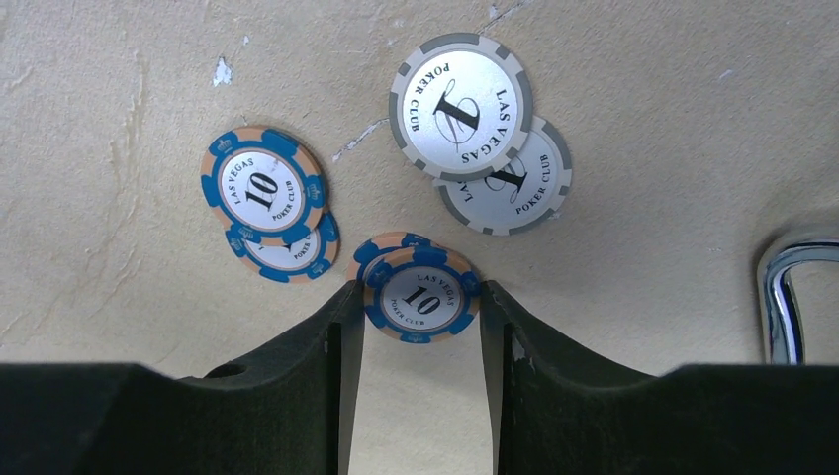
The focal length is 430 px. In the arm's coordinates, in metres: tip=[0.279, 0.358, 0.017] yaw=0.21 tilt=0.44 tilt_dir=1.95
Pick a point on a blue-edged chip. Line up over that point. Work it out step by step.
Blue-edged chip: at (423, 286)
Where the gripper would land: (422, 288)
Offset right in the image ≈ 0.000 m
Offset up in the image ≈ 0.002 m
Image right, in the arm's axes = (cos(yaw), sin(yaw)) = (cos(0.21), sin(0.21)) = (0.978, 0.208)
Image up, in the arm's axes = (-sin(yaw), cos(yaw)) = (-0.208, 0.978)
Move = offset right * image right + offset up * image up = 0.000 * (0.978, 0.208) + 0.002 * (-0.208, 0.978) = (0.000, 0.002) m
New position = tip + move = (0.279, 0.358) + (0.000, 0.002) = (0.279, 0.360) m
Distance to move = sqrt(0.000^2 + 0.002^2) = 0.002 m
Lined up already (within 0.02 m)? 0.002 < 0.02, so yes
